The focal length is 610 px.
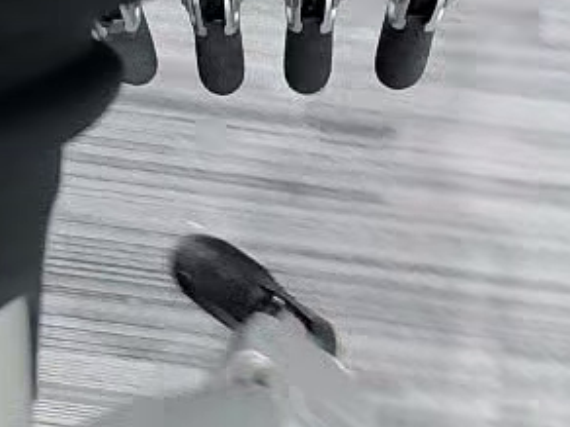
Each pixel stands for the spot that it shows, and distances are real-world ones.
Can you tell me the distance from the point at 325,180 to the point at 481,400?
0.826 ft

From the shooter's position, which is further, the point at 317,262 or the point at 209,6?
the point at 317,262

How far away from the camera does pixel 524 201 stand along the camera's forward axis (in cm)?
60.4

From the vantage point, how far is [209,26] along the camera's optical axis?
174 millimetres

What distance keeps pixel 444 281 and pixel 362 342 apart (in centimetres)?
9.7

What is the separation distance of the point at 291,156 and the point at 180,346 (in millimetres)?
212

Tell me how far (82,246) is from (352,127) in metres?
0.29

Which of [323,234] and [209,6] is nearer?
[209,6]

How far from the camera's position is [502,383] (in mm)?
584

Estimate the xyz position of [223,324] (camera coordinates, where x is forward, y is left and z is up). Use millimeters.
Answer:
(586, 59, -106)

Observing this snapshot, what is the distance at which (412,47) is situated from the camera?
0.18 meters

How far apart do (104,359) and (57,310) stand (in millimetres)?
65

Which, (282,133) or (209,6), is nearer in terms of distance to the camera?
(209,6)

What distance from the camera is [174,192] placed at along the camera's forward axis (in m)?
0.60

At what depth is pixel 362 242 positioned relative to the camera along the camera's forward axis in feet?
1.96

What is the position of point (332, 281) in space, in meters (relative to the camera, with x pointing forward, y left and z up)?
(0.592, -0.045, -0.065)

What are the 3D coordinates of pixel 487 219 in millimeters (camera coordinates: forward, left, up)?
(602, -194, -6)

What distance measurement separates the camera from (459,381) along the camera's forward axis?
0.58m

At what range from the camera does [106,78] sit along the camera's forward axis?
2.67 inches

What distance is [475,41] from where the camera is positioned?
0.62 metres

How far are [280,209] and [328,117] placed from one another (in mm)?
104
